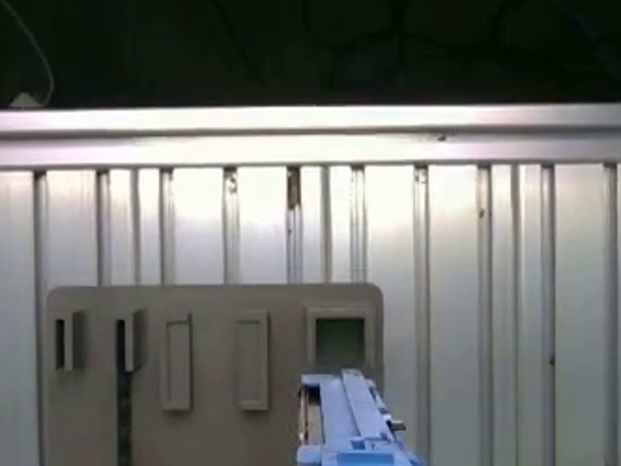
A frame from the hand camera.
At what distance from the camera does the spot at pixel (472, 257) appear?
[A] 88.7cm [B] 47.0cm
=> [B] 47.0cm
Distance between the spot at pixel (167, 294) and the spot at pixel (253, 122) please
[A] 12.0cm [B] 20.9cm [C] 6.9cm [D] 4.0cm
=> [A] 12.0cm
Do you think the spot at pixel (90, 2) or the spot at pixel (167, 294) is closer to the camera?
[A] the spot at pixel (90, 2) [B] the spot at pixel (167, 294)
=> [B] the spot at pixel (167, 294)
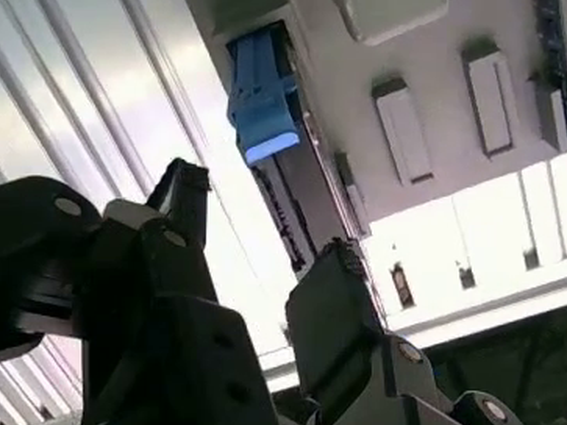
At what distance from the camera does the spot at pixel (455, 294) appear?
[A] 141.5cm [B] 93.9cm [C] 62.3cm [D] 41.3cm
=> [D] 41.3cm
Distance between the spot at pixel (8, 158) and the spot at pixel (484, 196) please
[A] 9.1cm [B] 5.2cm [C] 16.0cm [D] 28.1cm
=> [D] 28.1cm
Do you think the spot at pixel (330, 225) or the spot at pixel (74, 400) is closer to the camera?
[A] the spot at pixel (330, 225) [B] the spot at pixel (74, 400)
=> [A] the spot at pixel (330, 225)
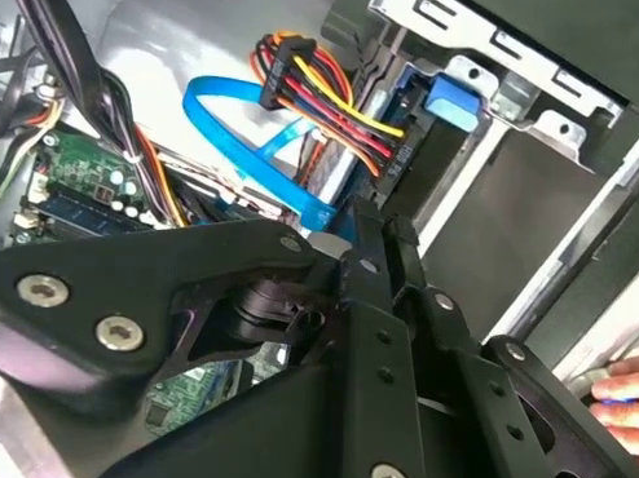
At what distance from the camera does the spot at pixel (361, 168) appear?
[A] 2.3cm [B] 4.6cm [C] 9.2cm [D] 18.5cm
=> [D] 18.5cm
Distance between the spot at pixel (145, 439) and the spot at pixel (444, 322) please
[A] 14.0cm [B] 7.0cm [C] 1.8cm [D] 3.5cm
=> [B] 7.0cm
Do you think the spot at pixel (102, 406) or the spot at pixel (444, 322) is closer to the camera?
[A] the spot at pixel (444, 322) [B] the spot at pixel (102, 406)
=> [B] the spot at pixel (102, 406)
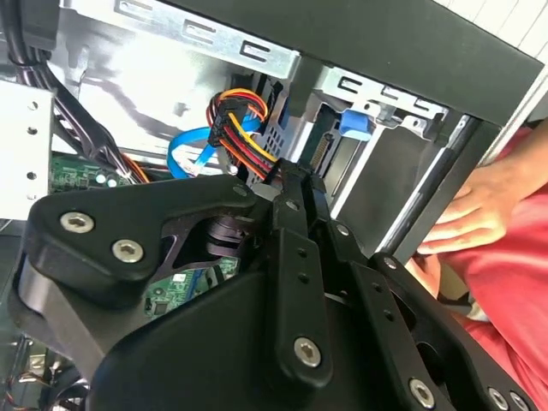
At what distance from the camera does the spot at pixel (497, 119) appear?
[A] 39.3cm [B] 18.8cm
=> [B] 18.8cm
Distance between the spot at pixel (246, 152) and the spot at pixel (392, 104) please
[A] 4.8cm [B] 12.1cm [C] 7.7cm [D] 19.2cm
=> [C] 7.7cm
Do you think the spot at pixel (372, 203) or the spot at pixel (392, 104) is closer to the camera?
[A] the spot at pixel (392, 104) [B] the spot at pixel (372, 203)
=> [A] the spot at pixel (392, 104)
